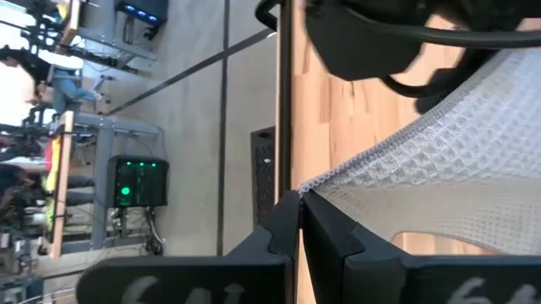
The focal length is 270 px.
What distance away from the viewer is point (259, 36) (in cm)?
202.0

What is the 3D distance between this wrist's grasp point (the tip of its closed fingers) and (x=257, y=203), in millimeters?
922

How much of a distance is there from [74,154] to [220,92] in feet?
4.68

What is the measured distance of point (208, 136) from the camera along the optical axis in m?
2.34

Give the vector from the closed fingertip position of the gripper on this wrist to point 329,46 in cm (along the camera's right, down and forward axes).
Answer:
(2.3, -8.2, 4.9)

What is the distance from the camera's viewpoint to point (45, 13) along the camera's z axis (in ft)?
9.27

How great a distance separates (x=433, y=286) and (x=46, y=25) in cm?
402.3

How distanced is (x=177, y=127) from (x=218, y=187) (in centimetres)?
92.7

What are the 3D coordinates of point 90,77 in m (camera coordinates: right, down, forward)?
(-2.489, -1.057, 3.687)

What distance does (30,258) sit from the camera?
240.1 cm

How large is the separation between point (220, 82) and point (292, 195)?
232.1cm

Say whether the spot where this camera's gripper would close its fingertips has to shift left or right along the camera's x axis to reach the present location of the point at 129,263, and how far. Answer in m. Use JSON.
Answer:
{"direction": "left", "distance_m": 0.029}

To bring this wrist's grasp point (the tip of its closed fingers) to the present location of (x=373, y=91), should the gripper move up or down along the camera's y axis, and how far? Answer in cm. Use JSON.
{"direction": "up", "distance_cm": 12.9}

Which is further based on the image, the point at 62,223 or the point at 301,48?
the point at 62,223

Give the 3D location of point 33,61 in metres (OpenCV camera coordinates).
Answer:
(-2.781, -1.088, 3.143)

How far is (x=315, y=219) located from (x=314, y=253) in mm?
12

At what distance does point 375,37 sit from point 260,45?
199.3 centimetres

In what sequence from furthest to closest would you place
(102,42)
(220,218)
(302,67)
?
(102,42) > (220,218) > (302,67)

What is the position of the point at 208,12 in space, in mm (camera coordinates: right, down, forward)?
(-604, -1333, 2540)

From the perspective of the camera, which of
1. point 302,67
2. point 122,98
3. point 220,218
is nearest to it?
point 302,67

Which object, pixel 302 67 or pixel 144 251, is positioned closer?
pixel 302 67

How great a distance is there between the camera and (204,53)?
98.58 inches

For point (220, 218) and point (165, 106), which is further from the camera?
point (165, 106)

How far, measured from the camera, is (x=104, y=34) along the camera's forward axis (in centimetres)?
295.9

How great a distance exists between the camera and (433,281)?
3.6 cm

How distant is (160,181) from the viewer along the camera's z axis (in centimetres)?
269.0

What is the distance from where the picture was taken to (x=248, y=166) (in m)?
1.96
